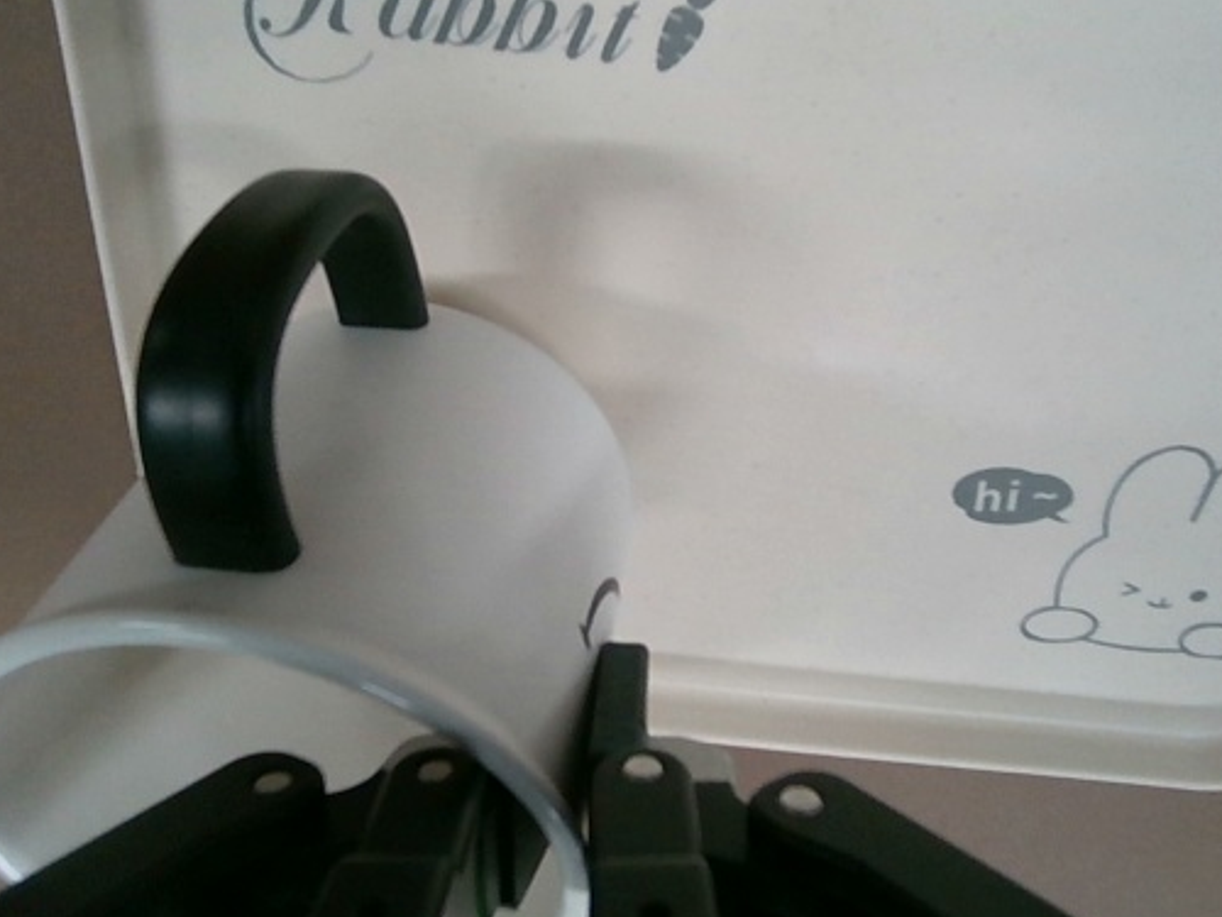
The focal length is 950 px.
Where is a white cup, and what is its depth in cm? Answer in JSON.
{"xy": [450, 470], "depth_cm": 14.1}
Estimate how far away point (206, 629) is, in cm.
10.9
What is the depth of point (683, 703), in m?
0.254
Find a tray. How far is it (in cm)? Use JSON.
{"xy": [934, 140], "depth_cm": 18.2}
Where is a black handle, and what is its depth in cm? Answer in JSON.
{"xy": [223, 306], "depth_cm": 10.6}
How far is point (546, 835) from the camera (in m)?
0.124
